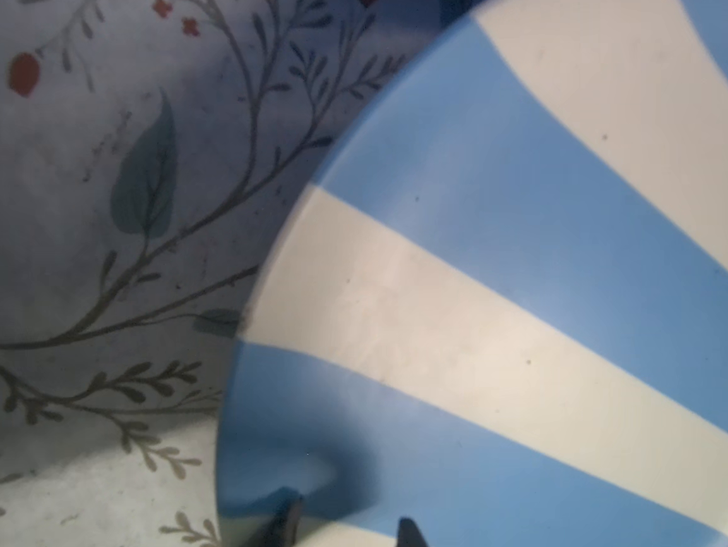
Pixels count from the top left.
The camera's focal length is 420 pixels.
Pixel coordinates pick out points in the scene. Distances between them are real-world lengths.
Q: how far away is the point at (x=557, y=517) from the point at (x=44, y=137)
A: 16.3 cm
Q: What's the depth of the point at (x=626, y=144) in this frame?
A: 9.5 cm
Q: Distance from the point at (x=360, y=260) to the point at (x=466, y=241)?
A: 2.4 cm
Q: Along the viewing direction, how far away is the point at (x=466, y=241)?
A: 9.0 cm
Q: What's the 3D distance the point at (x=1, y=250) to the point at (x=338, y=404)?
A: 8.4 cm
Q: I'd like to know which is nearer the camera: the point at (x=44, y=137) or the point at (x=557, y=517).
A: the point at (x=44, y=137)
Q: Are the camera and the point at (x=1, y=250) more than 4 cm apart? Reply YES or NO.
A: YES
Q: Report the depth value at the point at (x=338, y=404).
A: 9.1 cm
